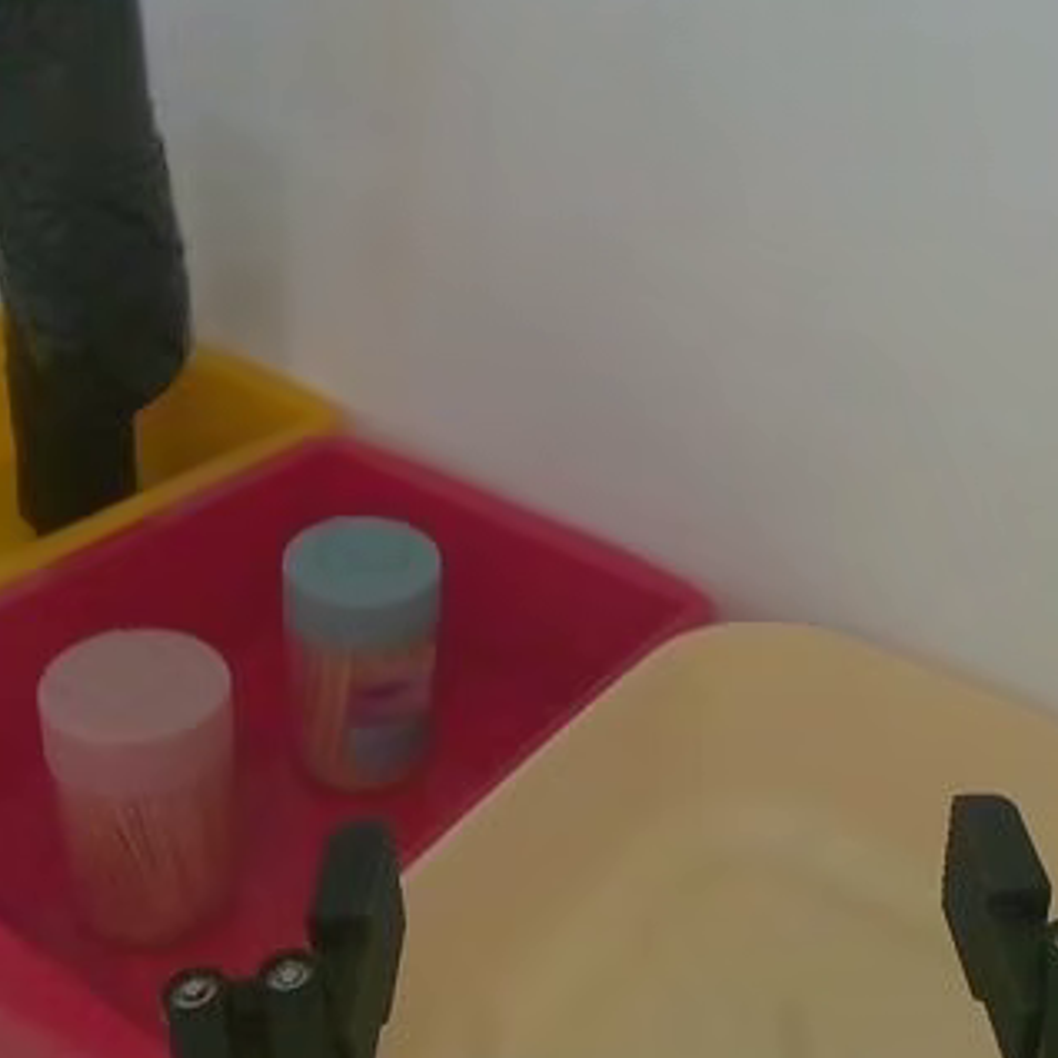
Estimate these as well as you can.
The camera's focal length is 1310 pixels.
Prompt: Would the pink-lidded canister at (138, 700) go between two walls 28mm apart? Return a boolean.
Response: False

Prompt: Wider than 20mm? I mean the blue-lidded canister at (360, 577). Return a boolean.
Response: True

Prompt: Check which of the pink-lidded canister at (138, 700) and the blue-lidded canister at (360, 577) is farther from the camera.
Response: That's the blue-lidded canister.

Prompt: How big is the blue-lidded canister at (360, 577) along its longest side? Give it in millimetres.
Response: About 88mm, I think.

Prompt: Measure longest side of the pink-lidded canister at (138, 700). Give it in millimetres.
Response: My estimate is 88mm.

